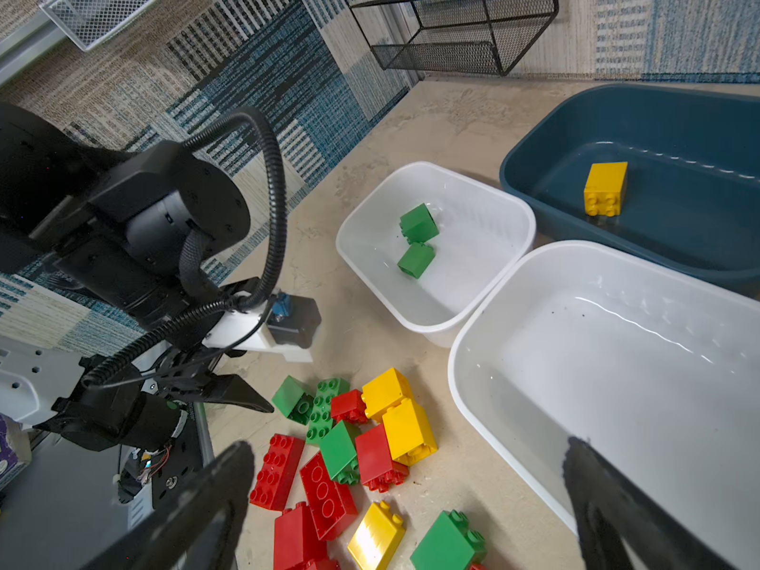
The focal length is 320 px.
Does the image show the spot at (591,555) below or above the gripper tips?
below
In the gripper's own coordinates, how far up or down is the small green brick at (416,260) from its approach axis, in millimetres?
down: 76
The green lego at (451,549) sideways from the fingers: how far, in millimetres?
right: 30
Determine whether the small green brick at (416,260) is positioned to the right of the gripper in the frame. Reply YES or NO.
YES
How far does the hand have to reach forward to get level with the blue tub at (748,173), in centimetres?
23.0
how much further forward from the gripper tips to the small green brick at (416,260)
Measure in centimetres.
31.6
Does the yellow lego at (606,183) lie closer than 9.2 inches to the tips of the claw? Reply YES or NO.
NO
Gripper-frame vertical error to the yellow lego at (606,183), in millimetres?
up: 25
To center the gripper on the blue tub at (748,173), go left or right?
right
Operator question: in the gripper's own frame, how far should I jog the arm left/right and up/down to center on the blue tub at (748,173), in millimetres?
right: 306, up: 39
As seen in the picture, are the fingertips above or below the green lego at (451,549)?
above
